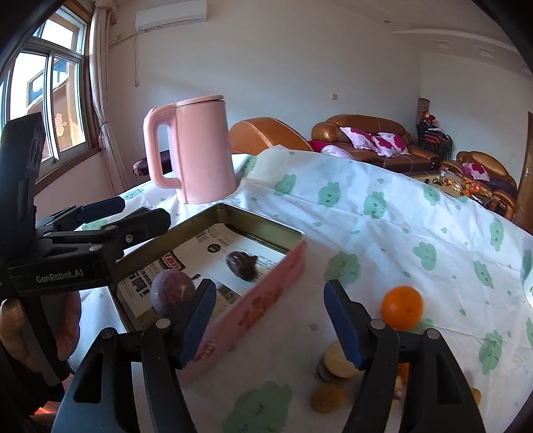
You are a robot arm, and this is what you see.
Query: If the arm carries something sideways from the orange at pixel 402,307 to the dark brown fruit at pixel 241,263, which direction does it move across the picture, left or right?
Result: left
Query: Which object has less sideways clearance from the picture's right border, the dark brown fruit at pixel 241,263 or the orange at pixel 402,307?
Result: the orange
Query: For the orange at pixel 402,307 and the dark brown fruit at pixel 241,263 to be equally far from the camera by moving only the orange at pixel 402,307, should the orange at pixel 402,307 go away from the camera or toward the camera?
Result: away from the camera
